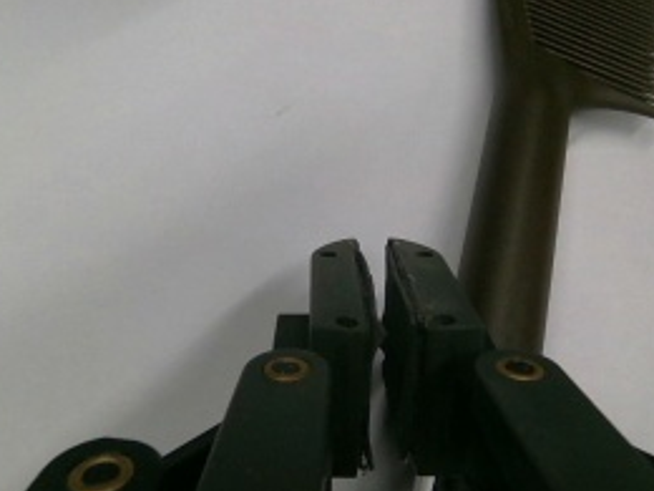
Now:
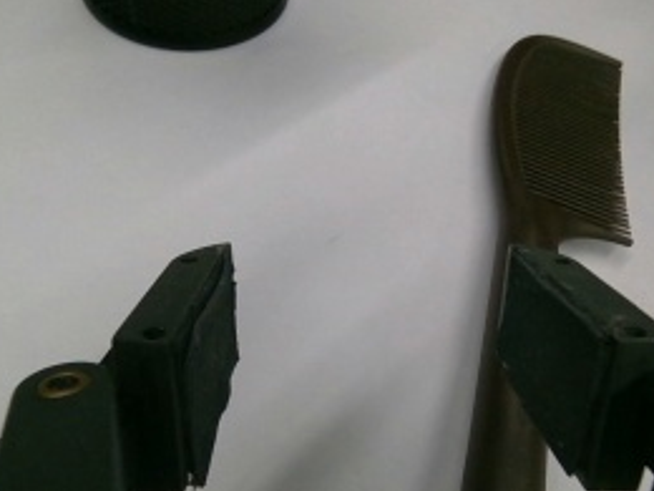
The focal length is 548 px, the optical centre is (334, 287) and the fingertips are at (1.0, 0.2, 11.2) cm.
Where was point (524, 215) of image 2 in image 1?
[527, 75]
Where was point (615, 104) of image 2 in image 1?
out of view
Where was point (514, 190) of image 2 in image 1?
[516, 43]
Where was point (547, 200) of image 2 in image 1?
[559, 59]
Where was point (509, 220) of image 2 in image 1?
[510, 84]
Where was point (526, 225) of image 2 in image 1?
[531, 90]
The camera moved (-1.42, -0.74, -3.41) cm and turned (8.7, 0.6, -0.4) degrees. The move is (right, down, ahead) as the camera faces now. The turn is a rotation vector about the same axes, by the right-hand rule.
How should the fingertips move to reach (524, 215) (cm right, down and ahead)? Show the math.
Match in image 1: (527, 75)
Lens distortion: small
With the camera's turn undone = (527, 75) rotated by (-8.7, -0.6, 0.4) degrees = (513, 168)
Disparity in y = 168 - 215 = -47 px
Pixels from centre = 168 - 287 = -119 px
Depth = (focal length × move down - pixels from centre × move ahead) / disparity = (548 × (-0.74) - (-119) × (-3.41)) / (-47) = (-405.52 - 405.79) / (-47) = -811.31 / (-47) = 17.3 cm
Right of the camera = (x - centre x) × depth / focal length = (524 - 334) × 17.3 / 548 = 6.0 cm
Down from the camera = (y - centre y) × depth / focal length = (215 - 287) × 17.3 / 548 = -2.3 cm
From the fingertips = (right, down, depth) - fingertips = (6.0, -2.3, 17.3) - (1.0, 0.2, 11.2) = (5.0, -2.5, 6.1) cm
Is that point where the fingertips would close? no
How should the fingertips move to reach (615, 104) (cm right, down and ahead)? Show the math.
Match in image 1: out of view, so can't triangulate
Depth ≈ 21.9 cm
Right of the camera = (x - centre x) × depth / focal length = (615 - 334) × 21.9 / 548 = 11.2 cm
Down from the camera = (y - centre y) × depth / focal length = (104 - 287) × 21.9 / 548 = -7.3 cm
From the fingertips = (right, down, depth) - fingertips = (11.2, -7.3, 21.9) - (1.0, 0.2, 11.2) = (10.2, -7.5, 10.7) cm
Is that point where the fingertips would close? no
